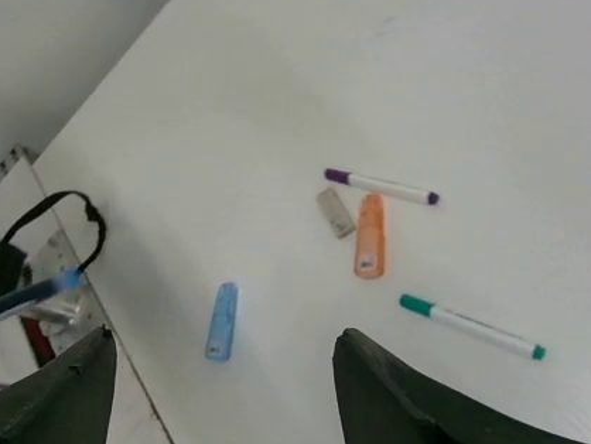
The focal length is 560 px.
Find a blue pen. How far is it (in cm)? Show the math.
Pixel: (219, 341)
Endpoints: (216, 361), (228, 282)
Span in pixels = √((228 - 216)² + (361 - 282)²) = 80 px
True span ≈ 8.6 cm
Distance from the camera = focal length × true span / span in pixels = 560 × 8.6 / 80 = 60.2 cm
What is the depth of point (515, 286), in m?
0.46
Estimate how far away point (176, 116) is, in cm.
74.8
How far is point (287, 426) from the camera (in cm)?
52.8
